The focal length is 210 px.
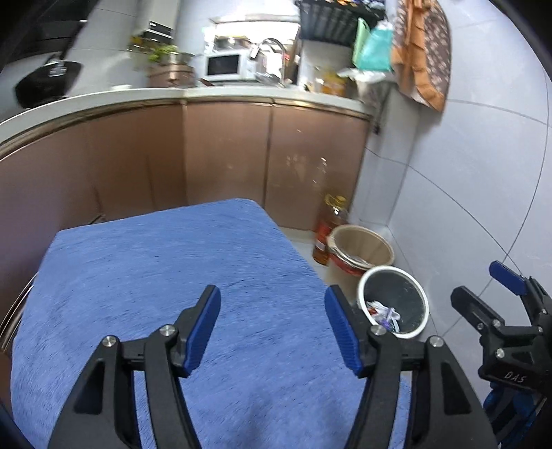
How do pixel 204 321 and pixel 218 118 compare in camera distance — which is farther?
pixel 218 118

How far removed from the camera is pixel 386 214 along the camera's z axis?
0.860 meters

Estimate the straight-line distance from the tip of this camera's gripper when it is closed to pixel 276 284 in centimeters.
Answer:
20.4

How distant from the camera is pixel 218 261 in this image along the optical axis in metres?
0.359

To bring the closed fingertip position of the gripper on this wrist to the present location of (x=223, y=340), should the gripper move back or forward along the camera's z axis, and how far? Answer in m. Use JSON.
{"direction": "forward", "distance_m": 0.110}

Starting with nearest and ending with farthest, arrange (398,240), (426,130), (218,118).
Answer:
(426,130), (398,240), (218,118)

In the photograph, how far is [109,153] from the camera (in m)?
0.495

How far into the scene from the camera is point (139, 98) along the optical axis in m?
0.535

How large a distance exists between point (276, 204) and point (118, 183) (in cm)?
76.6

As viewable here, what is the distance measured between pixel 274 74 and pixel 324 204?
958mm

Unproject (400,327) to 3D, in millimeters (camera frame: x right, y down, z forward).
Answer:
(421, 313, 557)

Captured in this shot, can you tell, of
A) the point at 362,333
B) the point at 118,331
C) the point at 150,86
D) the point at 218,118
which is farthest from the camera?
the point at 150,86

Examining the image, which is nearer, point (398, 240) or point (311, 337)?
point (311, 337)

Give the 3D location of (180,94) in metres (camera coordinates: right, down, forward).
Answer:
(-0.441, -0.664, 0.786)

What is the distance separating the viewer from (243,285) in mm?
321

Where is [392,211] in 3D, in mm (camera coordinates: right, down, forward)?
(538, -99, 844)

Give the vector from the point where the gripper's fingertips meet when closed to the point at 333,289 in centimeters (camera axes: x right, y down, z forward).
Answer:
(3.3, -0.4, -2.2)

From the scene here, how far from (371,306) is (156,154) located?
1023mm

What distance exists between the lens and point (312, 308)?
0.296 metres

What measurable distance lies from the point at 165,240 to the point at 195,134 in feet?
2.522

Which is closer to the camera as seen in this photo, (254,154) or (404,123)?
(404,123)

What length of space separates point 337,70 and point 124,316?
1.600m

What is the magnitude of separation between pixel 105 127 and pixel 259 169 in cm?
72.8

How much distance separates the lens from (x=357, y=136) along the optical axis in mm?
850

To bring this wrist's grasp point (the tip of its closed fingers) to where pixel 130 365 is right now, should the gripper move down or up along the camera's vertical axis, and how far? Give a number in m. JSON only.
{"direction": "down", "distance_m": 0.018}

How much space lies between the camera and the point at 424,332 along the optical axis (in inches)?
18.72

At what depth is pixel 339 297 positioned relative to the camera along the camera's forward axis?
102mm
